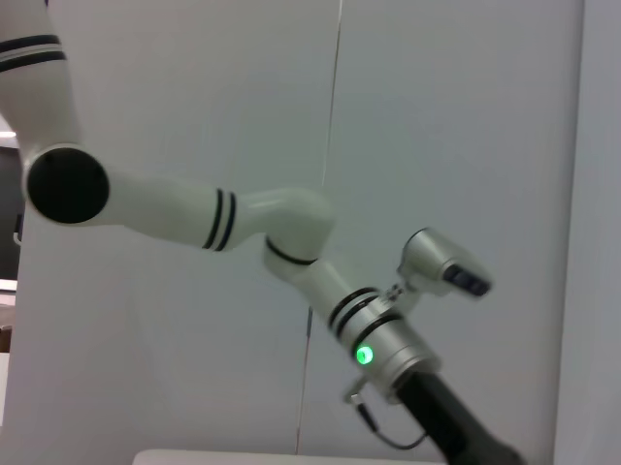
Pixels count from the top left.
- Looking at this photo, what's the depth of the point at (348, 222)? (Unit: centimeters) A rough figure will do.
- 82 cm
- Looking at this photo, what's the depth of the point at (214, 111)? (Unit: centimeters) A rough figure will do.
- 79 cm
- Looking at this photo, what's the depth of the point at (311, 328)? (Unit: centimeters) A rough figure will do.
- 82 cm
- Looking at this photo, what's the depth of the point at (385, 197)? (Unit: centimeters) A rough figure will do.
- 83 cm
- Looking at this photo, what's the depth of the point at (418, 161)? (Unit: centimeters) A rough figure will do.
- 84 cm
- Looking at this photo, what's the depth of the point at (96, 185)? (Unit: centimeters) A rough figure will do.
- 44 cm
